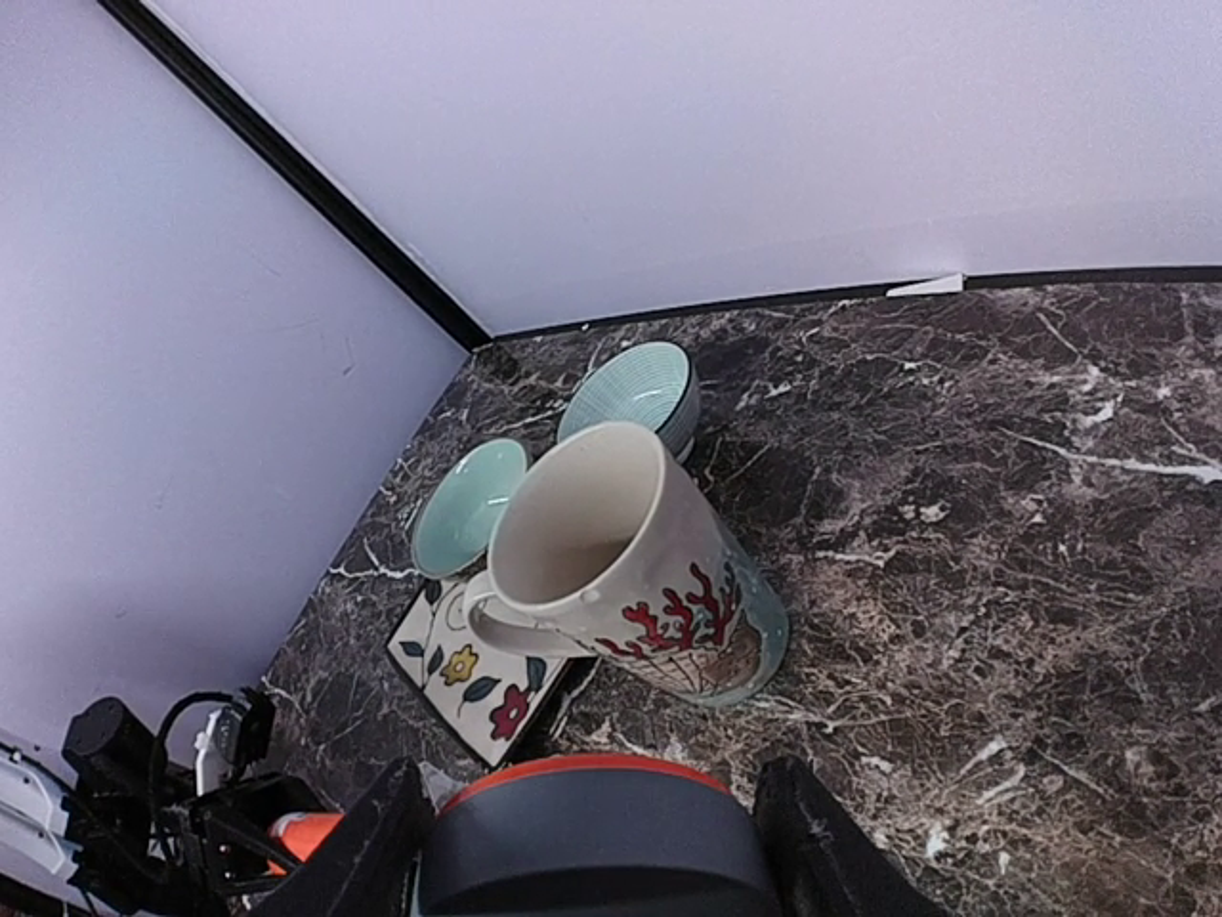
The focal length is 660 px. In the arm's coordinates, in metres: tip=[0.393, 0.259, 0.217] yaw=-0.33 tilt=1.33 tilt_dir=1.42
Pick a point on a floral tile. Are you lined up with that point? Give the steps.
Floral tile: at (485, 692)
Where the gripper would land if it went straight down: (595, 792)
Gap right in the picture ≈ -0.240 m
Gap up in the picture ≈ 0.174 m
Picture right, in the arm's axes = (cos(yaw), sin(yaw)) = (cos(-0.33), sin(-0.33)) = (0.946, -0.324)
Picture up, in the arm's axes = (-sin(yaw), cos(yaw)) = (0.324, 0.946)
Move = gap right × picture right + gap up × picture up = -0.240 × (0.946, -0.324) + 0.174 × (0.324, 0.946) = (-0.171, 0.242) m
New position = tip + move = (0.393, 0.259) + (-0.171, 0.242) = (0.222, 0.501) m
Length of the move = √((-0.171)² + 0.242²) = 0.296 m
Lined up (within 0.02 m)? 0.296 ≥ 0.02, so no
